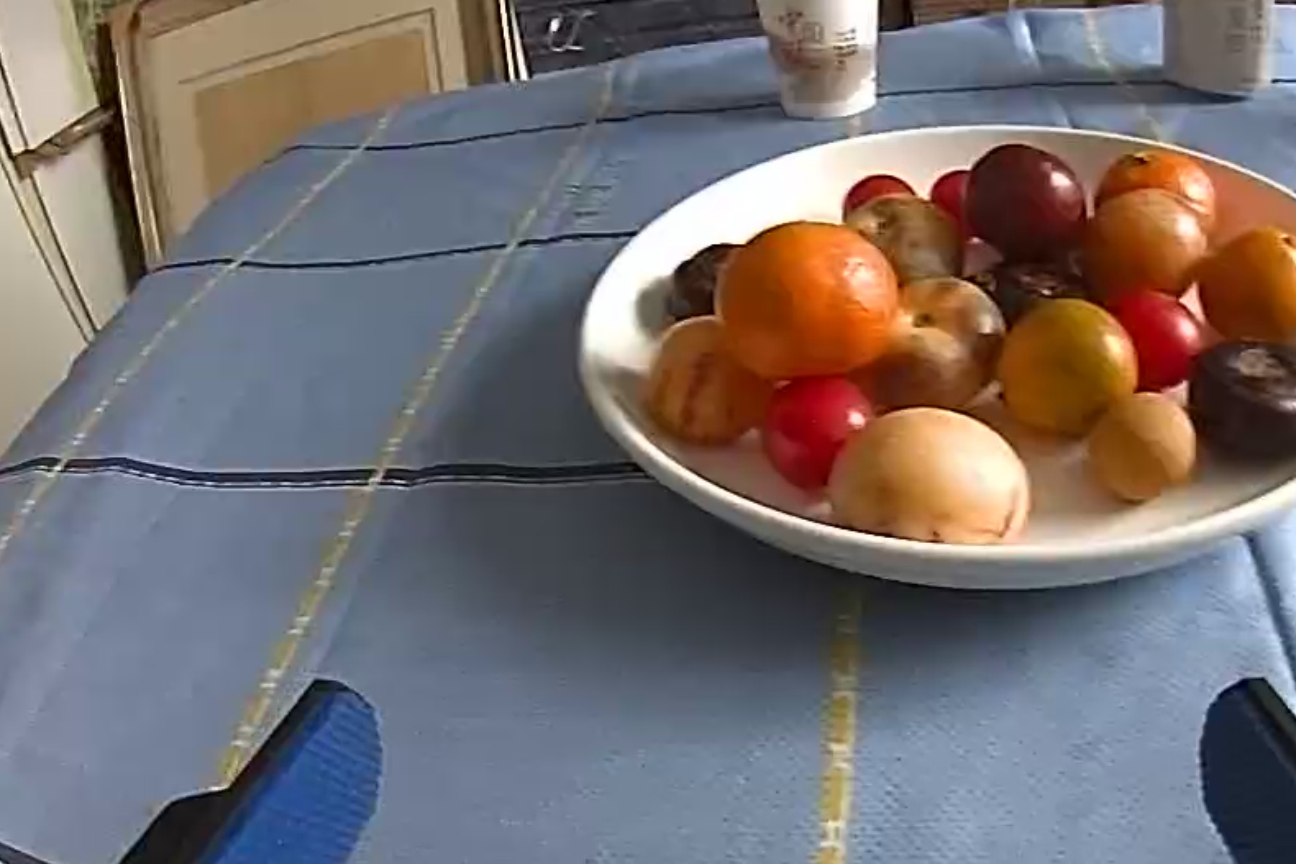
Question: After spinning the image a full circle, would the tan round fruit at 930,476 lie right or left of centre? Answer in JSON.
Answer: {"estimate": "right"}

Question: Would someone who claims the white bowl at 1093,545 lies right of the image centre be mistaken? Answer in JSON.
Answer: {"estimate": "no"}

